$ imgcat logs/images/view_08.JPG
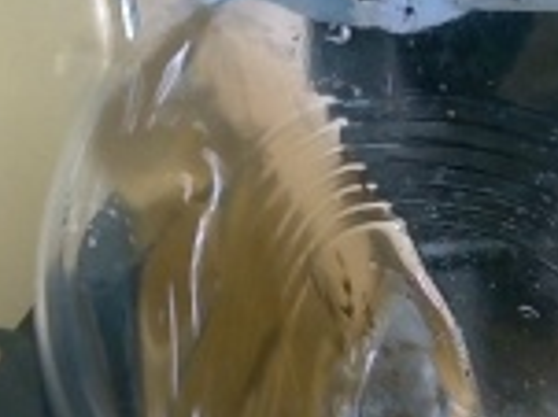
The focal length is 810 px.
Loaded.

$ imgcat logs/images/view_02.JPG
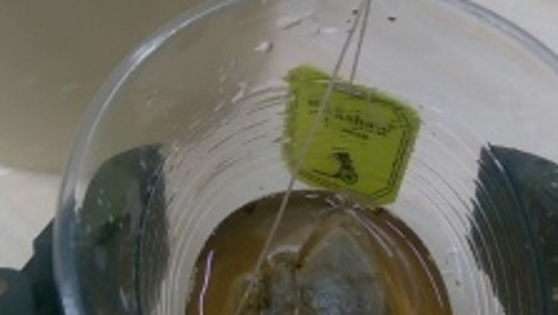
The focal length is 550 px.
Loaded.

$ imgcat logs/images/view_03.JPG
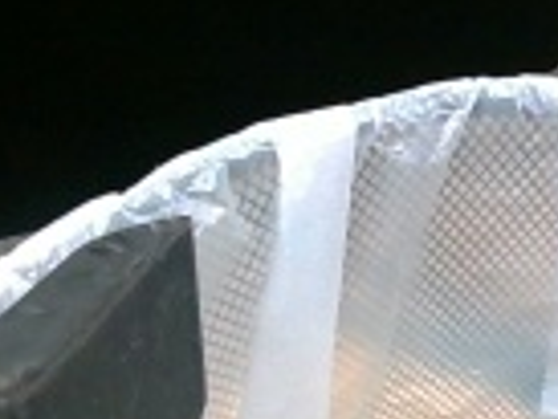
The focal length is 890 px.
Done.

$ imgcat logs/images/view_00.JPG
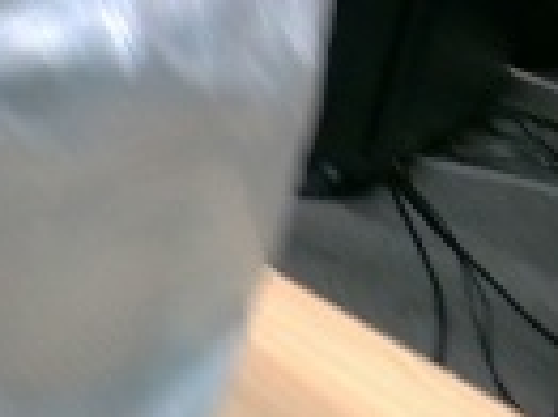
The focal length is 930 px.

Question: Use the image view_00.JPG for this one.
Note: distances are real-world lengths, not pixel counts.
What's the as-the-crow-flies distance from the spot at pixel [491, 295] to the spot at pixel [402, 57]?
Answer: 18.4 inches.

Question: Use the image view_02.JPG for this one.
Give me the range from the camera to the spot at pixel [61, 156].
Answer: 6.3 inches.

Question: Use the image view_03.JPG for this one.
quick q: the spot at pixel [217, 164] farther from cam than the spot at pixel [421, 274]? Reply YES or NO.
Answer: NO.

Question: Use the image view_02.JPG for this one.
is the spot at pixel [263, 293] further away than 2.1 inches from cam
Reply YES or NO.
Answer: YES.

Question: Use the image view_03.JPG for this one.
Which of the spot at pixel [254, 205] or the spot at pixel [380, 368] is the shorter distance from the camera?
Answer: The spot at pixel [254, 205].

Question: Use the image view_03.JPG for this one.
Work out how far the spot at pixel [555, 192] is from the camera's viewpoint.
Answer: 8.6 inches.

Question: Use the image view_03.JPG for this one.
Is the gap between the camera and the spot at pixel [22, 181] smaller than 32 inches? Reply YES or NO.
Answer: NO.

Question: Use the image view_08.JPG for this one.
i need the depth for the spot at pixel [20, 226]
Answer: 5.1 inches.

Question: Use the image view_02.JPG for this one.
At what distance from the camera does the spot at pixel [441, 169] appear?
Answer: 4.9 inches.

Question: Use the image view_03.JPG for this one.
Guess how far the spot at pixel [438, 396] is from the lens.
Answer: 10.1 inches.

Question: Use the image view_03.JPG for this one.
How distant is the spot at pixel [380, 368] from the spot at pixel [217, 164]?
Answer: 3.4 inches.

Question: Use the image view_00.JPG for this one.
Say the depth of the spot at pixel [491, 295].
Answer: 69.9 inches.

